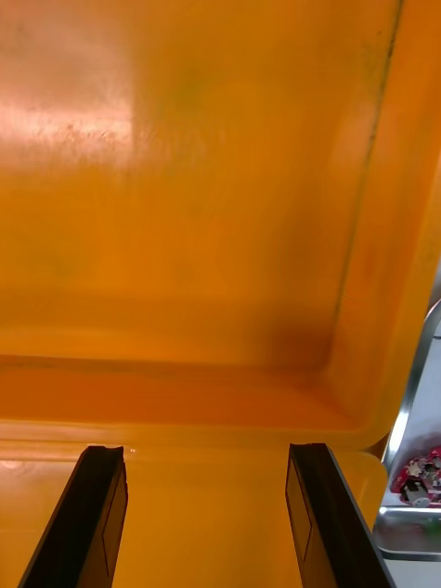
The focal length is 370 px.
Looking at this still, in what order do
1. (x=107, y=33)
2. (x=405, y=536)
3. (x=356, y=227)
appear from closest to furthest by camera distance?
(x=107, y=33), (x=356, y=227), (x=405, y=536)

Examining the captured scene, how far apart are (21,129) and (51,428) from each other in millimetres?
181

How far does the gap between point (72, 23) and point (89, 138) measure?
2.44 inches

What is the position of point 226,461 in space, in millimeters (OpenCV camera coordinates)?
(4, 105, 231)

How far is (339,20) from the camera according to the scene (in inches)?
8.40

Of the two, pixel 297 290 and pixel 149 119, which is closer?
pixel 149 119

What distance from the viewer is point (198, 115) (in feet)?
0.733

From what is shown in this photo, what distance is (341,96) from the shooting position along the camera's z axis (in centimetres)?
22.7

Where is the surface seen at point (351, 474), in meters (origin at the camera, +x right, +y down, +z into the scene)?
(0.085, 0.118, 0.241)

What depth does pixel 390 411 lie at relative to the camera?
8.92 inches

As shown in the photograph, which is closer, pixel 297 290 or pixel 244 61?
pixel 244 61

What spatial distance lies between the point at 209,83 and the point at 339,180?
0.341 feet

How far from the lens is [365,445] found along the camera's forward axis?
0.233 m

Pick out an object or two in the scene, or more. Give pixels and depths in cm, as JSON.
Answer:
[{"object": "circuit board", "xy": [420, 471], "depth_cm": 31.9}]

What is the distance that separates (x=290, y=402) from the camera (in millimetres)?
252

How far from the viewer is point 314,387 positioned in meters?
0.272

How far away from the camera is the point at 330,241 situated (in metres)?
0.257

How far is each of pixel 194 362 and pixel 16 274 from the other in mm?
141
